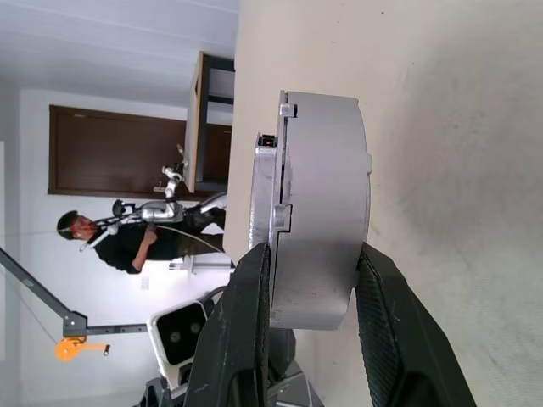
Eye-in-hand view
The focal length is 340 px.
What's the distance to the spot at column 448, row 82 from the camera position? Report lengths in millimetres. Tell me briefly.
Close to 161 mm.

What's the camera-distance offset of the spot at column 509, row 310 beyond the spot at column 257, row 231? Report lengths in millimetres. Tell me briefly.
That's about 27 mm.

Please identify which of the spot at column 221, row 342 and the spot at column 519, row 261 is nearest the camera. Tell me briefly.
The nearer one is the spot at column 221, row 342.

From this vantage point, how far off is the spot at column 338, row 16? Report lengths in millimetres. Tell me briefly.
270 mm.

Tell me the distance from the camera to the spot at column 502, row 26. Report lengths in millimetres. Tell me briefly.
Close to 135 mm.

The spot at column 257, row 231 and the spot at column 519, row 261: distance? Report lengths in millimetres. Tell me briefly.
Estimated: 102 mm.

